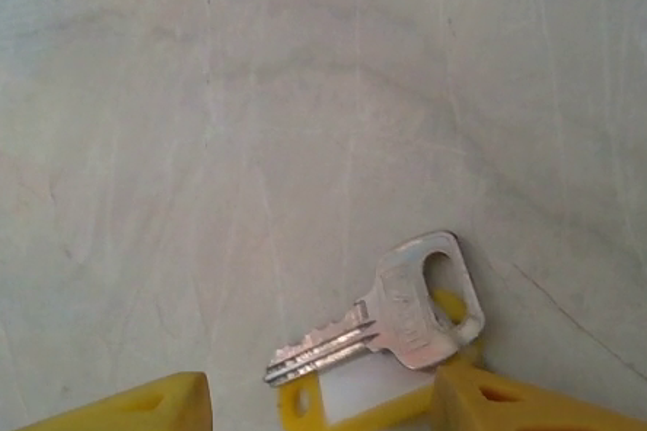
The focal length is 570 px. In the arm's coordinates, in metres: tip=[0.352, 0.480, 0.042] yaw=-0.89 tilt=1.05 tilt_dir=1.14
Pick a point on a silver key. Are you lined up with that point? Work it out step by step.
Silver key: pixel (397, 319)
Where the gripper would land if it went straight down: (394, 409)
Offset right in the picture ≈ 0.002 m
Offset up in the picture ≈ 0.017 m
Picture right, in the arm's axes = (cos(yaw), sin(yaw)) = (cos(-0.89), sin(-0.89)) = (0.629, -0.777)
Picture up, in the arm's axes = (-sin(yaw), cos(yaw)) = (0.777, 0.629)
Move = offset right × picture right + offset up × picture up = 0.002 × (0.629, -0.777) + 0.017 × (0.777, 0.629) = (0.014, 0.009) m
Goal = tip + move = (0.352, 0.480) + (0.014, 0.009) = (0.366, 0.489) m
Length of the move = √(0.014² + 0.009²) = 0.017 m
Lined up (within 0.02 m)? 0.017 < 0.02, so yes
